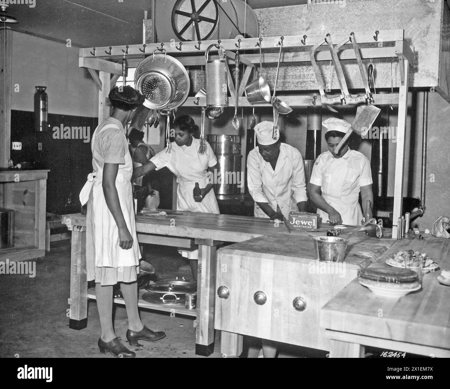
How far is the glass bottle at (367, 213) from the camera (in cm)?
319.9
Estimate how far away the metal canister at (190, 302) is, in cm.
340.2
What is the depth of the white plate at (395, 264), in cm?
201.8
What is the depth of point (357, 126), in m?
2.982
